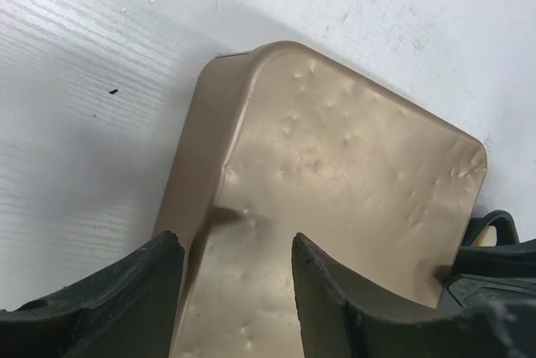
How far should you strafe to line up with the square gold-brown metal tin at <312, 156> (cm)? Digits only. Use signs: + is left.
-3.6
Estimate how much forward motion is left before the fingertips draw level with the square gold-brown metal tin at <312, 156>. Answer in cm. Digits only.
3.8
